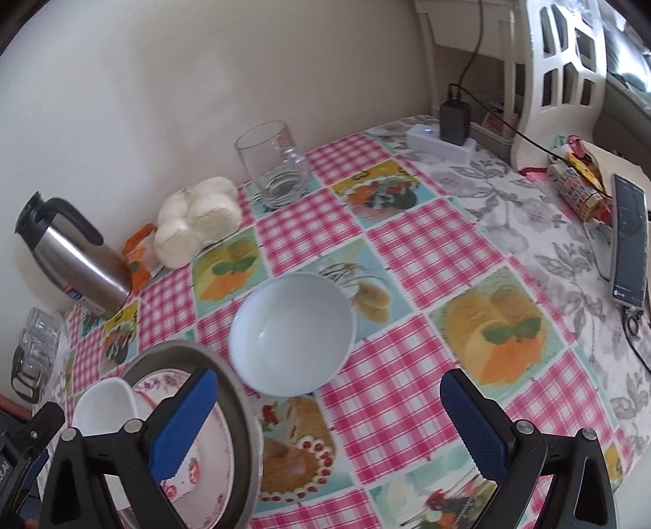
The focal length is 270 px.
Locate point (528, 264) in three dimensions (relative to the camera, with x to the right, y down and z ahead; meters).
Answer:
(0.232, -0.006, 0.243)

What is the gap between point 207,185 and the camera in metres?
0.377

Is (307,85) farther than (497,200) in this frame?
Yes

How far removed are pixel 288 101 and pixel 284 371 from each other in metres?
0.465

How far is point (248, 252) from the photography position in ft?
1.181

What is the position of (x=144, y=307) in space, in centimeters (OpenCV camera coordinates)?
(-29.9, 6.4, 36.4)

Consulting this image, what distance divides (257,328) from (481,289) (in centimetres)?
23.0

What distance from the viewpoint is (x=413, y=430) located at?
0.610 ft

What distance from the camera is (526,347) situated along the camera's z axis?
0.638ft

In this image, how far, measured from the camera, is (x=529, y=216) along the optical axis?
279mm

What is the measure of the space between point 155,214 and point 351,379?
506 mm

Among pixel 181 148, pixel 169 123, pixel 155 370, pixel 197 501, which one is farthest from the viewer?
pixel 181 148

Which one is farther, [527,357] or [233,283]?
[233,283]

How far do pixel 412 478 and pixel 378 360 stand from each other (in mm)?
116

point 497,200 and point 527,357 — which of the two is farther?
point 497,200

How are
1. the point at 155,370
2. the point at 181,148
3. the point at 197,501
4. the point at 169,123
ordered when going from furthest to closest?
the point at 181,148, the point at 169,123, the point at 155,370, the point at 197,501

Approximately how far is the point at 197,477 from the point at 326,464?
0.414 ft

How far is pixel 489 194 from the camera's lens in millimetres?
317

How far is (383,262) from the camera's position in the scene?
0.968 feet

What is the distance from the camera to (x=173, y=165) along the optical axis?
17.09 inches

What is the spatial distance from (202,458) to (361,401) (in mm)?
166

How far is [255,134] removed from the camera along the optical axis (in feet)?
1.183

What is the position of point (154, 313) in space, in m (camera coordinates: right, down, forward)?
(-0.264, 0.070, 0.347)
